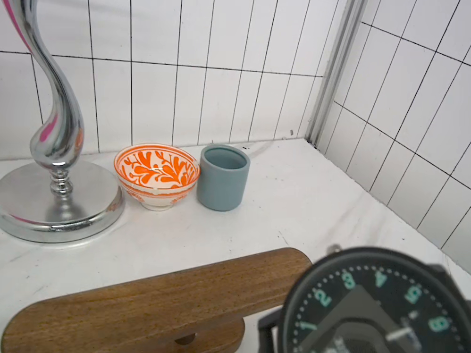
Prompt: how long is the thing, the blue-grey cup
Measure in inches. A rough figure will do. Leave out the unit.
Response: 4

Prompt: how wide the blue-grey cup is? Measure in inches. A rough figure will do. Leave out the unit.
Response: 3

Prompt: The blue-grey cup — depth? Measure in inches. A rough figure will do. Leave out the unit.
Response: 18

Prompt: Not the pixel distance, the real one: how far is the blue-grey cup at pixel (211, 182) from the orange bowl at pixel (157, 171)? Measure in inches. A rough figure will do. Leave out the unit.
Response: 4

